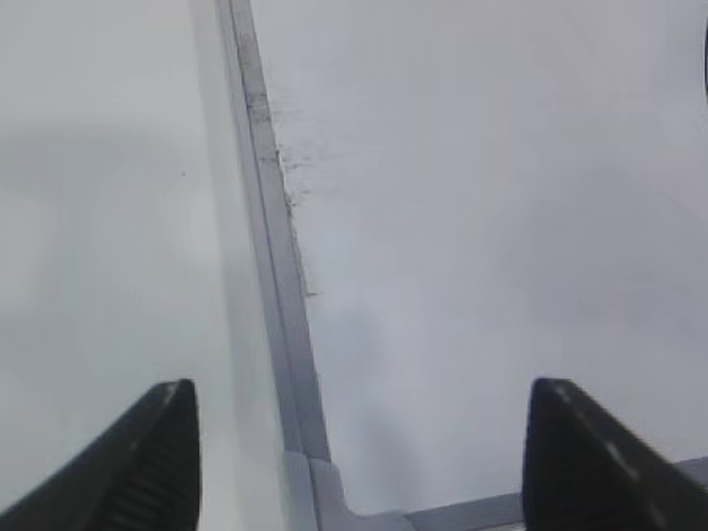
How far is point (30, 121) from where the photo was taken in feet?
1.23

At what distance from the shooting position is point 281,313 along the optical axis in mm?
326

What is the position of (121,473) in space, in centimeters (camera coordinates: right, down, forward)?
(-2.6, 2.4, 8.9)

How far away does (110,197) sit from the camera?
1.164 feet

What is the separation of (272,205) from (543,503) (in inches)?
10.13

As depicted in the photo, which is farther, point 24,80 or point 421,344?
point 24,80

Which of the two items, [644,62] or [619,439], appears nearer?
[619,439]

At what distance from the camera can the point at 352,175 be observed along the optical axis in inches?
14.24

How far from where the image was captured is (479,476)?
295 millimetres

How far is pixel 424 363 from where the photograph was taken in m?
0.32

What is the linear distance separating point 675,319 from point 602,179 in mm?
74

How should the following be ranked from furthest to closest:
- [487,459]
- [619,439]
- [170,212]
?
1. [170,212]
2. [487,459]
3. [619,439]

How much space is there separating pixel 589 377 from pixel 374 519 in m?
0.10

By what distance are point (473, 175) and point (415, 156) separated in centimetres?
2.9

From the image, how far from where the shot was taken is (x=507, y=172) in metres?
0.36

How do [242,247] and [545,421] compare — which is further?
[242,247]

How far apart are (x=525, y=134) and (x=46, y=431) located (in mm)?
250

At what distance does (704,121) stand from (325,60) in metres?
0.19

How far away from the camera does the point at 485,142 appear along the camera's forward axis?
373 millimetres

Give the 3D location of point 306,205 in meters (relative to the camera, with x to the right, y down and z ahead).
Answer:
(-0.022, -0.028, 0.353)

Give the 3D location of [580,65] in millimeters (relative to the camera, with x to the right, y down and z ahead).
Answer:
(117, -104, 400)

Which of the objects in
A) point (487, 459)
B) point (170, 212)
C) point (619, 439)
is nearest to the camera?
point (619, 439)

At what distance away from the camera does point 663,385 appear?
1.032ft
